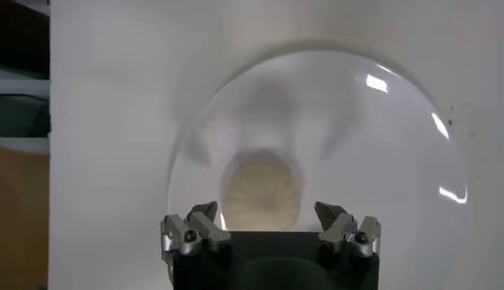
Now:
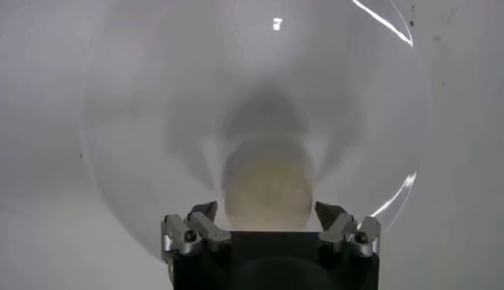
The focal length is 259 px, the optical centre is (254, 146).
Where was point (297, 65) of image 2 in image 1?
[351, 159]
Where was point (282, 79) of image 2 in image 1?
[337, 172]
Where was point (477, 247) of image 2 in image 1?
out of view
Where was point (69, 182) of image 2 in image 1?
[147, 256]
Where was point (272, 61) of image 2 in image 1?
[329, 156]
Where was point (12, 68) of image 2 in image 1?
[106, 155]
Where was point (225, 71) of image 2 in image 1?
[289, 163]
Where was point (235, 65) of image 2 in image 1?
[298, 159]
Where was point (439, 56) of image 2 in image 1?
[477, 151]
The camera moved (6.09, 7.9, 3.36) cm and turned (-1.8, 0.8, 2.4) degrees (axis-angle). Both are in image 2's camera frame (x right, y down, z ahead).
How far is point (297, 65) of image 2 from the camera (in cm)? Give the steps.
In image 1: (351, 159)
Lens distortion: small
Corrected for the turn = (351, 159) rotated by (1.8, -0.8, -2.4) degrees = (347, 147)
Disparity in y = 147 − 65 = 82 px
Pixels from centre = 147 − 146 = 1 px
Depth = (focal length × move down − pixels from centre × move ahead) / disparity = (259 × 7.9 − 1 × 3.36) / 82 = (2046.1 − 3.36) / 82 = 2042.74 / 82 = 24.9 cm
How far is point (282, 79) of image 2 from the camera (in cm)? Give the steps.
In image 1: (337, 172)
Lens distortion: small
Corrected for the turn = (337, 172) rotated by (1.8, -0.8, -2.4) degrees = (334, 160)
Disparity in y = 160 − 79 = 81 px
Pixels from centre = 160 − 146 = 14 px
Depth = (focal length × move down − pixels from centre × move ahead) / disparity = (259 × 7.9 − 14 × 3.36) / 81 = (2046.1 − 47.04) / 81 = 1999.06 / 81 = 24.7 cm
